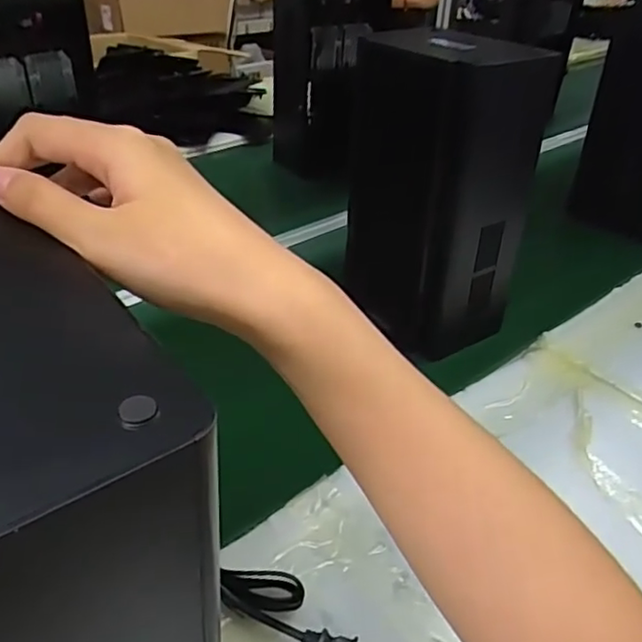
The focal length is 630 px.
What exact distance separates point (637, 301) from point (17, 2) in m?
0.95

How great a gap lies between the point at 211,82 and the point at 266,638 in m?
1.34

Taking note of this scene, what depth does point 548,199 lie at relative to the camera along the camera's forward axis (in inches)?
48.45

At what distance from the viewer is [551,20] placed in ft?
5.23

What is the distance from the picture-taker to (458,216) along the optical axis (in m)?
0.69

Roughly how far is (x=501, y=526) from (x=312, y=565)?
12.81 inches

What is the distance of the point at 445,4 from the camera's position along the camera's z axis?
1728 mm

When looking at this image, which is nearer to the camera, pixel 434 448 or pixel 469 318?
pixel 434 448

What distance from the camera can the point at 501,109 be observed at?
25.08 inches

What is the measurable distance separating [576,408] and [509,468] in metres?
0.49

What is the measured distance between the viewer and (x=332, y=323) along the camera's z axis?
0.24 m

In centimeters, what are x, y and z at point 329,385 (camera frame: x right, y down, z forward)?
(0.3, 2.5, 24.8)

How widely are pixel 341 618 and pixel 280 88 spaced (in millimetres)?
1016

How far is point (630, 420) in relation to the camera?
2.206ft

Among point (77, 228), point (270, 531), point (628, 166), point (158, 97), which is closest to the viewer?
point (77, 228)

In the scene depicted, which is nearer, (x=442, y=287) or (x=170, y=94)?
(x=442, y=287)

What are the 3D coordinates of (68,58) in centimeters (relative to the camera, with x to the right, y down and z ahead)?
(-37.0, -38.5, 92.8)

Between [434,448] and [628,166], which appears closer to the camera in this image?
[434,448]

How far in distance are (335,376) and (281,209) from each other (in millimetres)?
1149

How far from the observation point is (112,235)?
0.24 meters

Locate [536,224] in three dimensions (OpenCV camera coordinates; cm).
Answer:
(41.2, -18.4, 121.3)

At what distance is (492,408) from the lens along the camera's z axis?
0.71m

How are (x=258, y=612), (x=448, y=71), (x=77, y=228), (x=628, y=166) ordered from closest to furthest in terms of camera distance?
(x=77, y=228) → (x=258, y=612) → (x=448, y=71) → (x=628, y=166)
